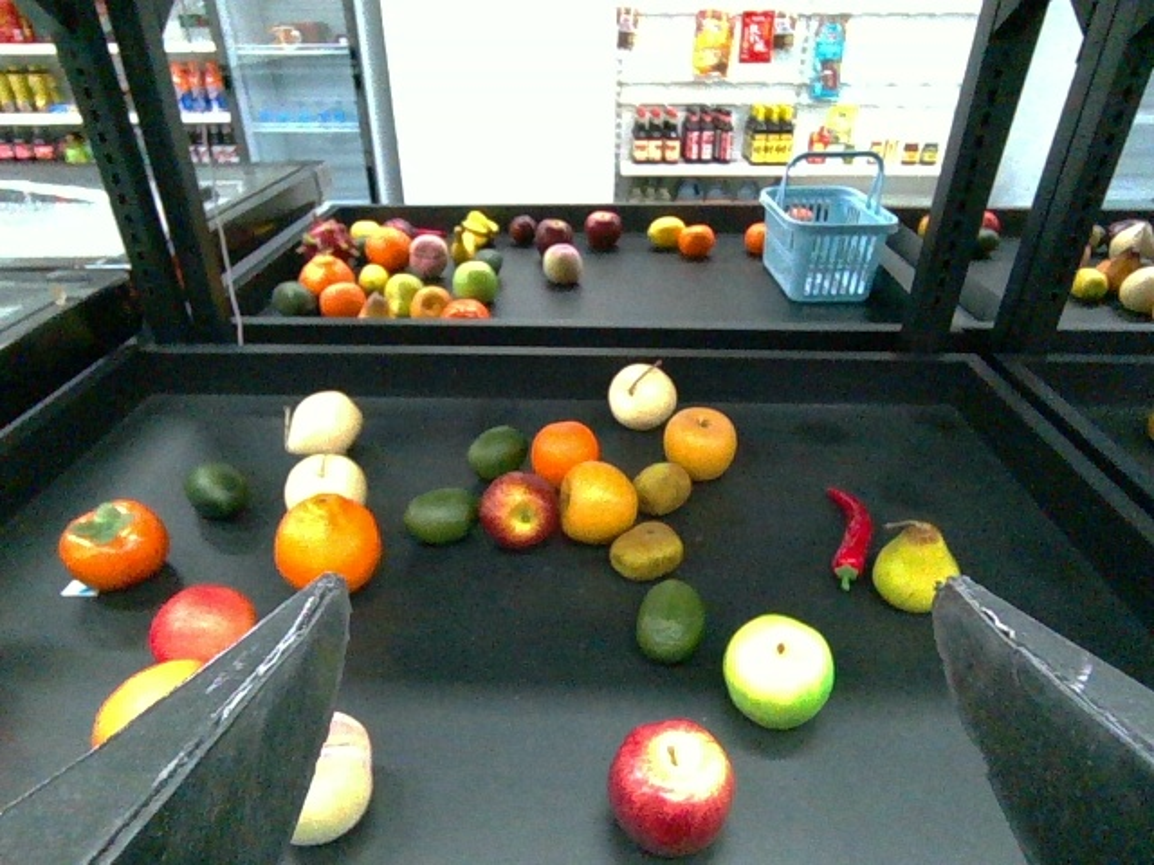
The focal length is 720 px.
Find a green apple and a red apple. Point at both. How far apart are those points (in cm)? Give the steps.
Green apple: pixel (779, 669), depth ≈ 53.2 cm
Red apple: pixel (671, 786), depth ≈ 44.6 cm
Offset in the image plane ≈ 10.2 cm
Depth offset = 53.2 - 44.6 = 8.6 cm
Straight-line distance = sqrt(offset in the image plane^2 + depth offset^2) = sqrt(10.2^2 + 8.6^2) = 13.3 cm
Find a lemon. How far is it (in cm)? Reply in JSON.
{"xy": [136, 692], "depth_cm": 48.4}
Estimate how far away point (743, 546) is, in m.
0.742
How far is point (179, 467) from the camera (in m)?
0.869
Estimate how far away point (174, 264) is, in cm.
98.5
